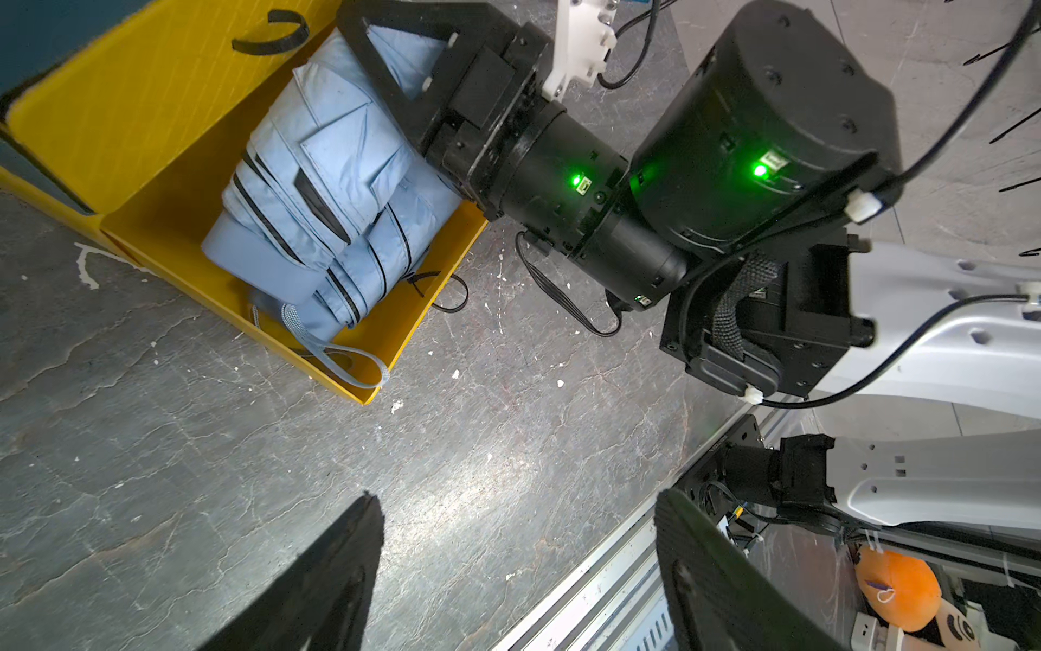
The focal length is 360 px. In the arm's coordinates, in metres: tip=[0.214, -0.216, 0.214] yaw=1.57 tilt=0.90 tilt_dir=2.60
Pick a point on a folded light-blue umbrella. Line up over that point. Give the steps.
Folded light-blue umbrella: pixel (332, 209)
Spot straight below the gripper: (364, 454)
Error right in the image ≈ -0.047 m
Error up in the image ≈ 0.116 m
Image right, in the arm's axes = (cos(yaw), sin(yaw)) = (cos(1.57), sin(1.57)) = (0.001, 1.000)
Image up, in the arm's axes = (-sin(yaw), cos(yaw)) = (-1.000, 0.001)
Move = error right * image right + error up * image up = -0.047 * (0.001, 1.000) + 0.116 * (-1.000, 0.001) = (-0.116, -0.047) m
Target = tip + move = (0.214, -0.216) + (-0.116, -0.047) = (0.098, -0.263) m
Length of the move = sqrt((-0.116)^2 + (-0.047)^2) = 0.125 m
Lined up already (within 0.02 m)? 0.125 >= 0.02, so no
